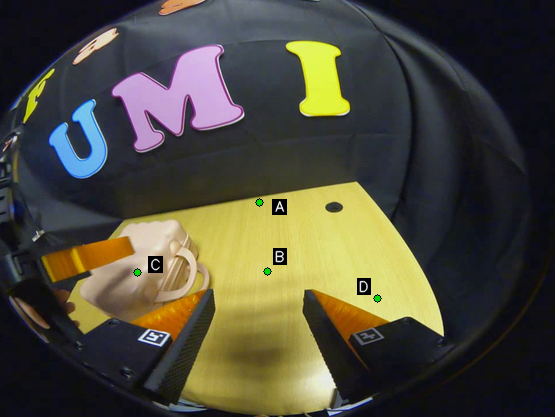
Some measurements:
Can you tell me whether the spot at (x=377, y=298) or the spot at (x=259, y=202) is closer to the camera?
the spot at (x=377, y=298)

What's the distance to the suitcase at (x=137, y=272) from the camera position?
24.9 centimeters

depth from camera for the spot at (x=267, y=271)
39.7 centimeters

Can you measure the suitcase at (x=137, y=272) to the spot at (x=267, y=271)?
27.7 centimeters

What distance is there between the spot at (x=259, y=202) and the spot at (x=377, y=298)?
50.3 centimeters

